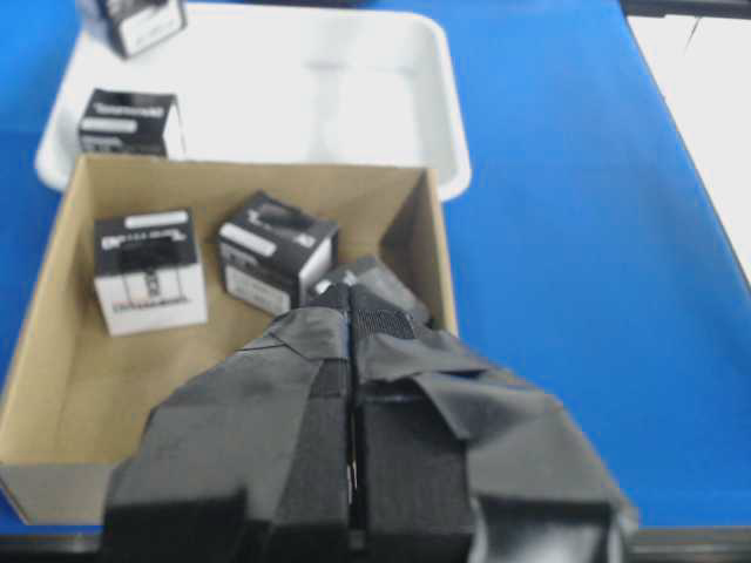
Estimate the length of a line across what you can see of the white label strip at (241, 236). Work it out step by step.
Actual size: about 3.0 cm
Endpoints: (222, 227), (274, 252)
Size in the image = sqrt((274 - 222)^2 + (252 - 227)^2) = 58 px
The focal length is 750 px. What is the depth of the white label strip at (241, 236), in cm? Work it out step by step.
Depth = focal length * actual size / size in the image = 750 * 3.0 / 58 = 38.8 cm
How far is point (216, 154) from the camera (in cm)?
45.2
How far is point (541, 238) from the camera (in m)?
0.439
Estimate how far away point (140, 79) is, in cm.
48.8
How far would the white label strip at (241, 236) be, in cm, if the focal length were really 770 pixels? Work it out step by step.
Depth = focal length * actual size / size in the image = 770 * 3.0 / 58 = 39.8 cm
